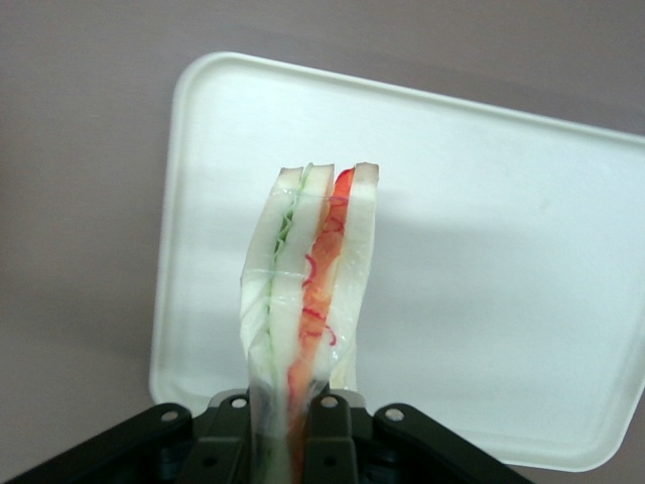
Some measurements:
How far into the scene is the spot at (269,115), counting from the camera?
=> It's 0.259 meters away.
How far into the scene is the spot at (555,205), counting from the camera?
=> It's 0.282 meters away.
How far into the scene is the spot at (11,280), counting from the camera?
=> It's 0.278 meters away.
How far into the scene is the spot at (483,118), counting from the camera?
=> It's 0.266 meters away.
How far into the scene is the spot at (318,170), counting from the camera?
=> It's 0.152 meters away.
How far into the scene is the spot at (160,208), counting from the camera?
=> It's 0.270 meters away.
